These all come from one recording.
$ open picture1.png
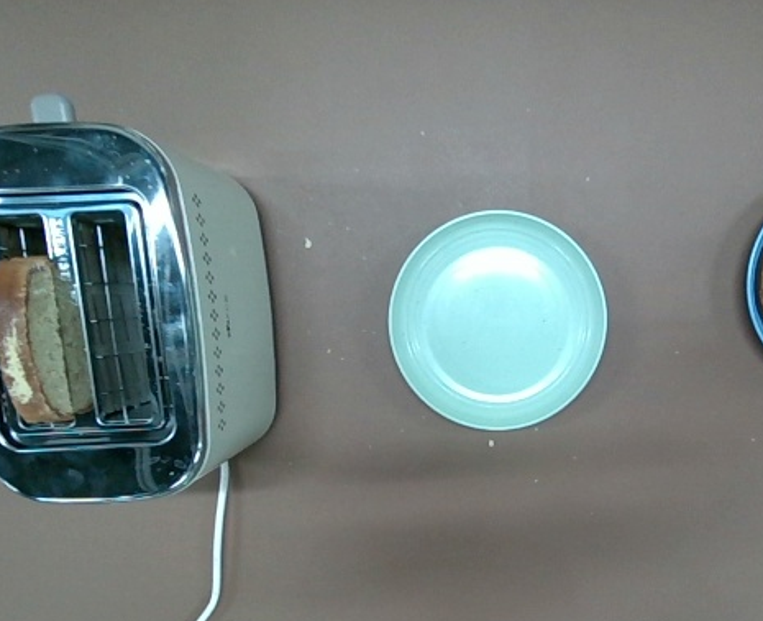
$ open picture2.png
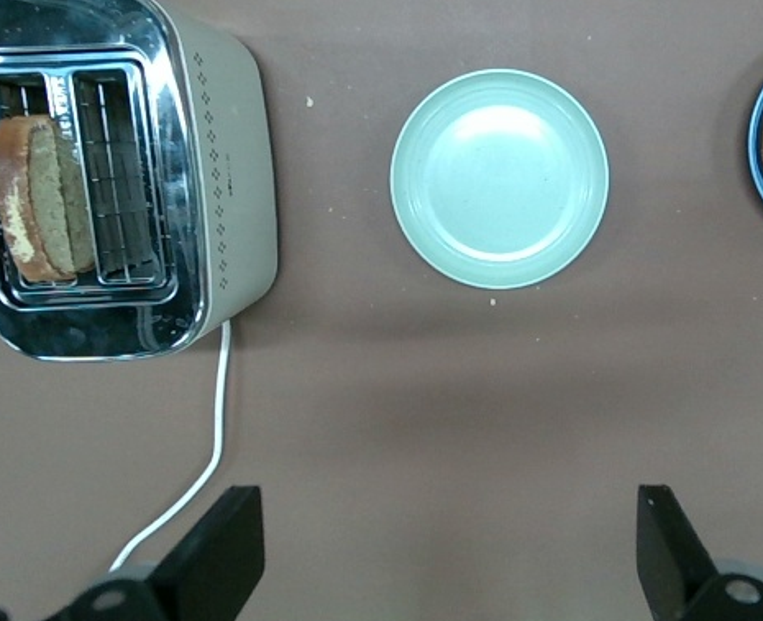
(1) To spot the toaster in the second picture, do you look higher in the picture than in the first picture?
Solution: yes
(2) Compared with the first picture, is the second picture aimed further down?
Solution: yes
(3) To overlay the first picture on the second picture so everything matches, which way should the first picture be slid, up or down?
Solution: up
